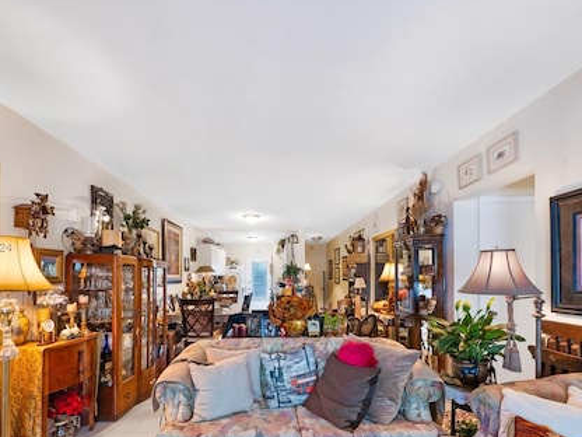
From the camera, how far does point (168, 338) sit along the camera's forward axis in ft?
15.9

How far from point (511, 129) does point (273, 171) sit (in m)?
2.33

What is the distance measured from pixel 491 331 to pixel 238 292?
893 centimetres

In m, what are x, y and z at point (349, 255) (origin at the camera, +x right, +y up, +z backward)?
(1.28, -0.87, -7.78)

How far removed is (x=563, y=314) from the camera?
7.34 feet

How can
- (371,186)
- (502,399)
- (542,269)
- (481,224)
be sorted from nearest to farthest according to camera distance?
(502,399) < (542,269) < (481,224) < (371,186)

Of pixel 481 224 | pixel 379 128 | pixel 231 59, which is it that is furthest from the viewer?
pixel 481 224

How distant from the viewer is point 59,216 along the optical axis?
122 inches

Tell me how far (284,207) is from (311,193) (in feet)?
3.74

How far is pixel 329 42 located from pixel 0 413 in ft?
9.82

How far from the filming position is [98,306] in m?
3.31

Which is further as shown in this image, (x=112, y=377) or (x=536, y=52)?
(x=112, y=377)

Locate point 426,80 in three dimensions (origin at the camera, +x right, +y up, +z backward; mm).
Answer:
(833, 843, -2277)

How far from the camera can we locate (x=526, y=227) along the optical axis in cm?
351

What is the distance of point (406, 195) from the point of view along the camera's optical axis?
4.97 meters

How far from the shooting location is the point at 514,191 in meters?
3.49

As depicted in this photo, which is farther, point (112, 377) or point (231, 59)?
point (112, 377)

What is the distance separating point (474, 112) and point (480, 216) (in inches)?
49.0

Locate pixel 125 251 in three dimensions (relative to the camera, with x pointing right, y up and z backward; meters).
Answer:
(-1.83, -0.37, -3.72)

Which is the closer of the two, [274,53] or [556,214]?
[274,53]

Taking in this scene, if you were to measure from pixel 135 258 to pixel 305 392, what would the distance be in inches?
93.3

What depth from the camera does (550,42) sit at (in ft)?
6.45

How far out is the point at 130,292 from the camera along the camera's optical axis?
3664 millimetres
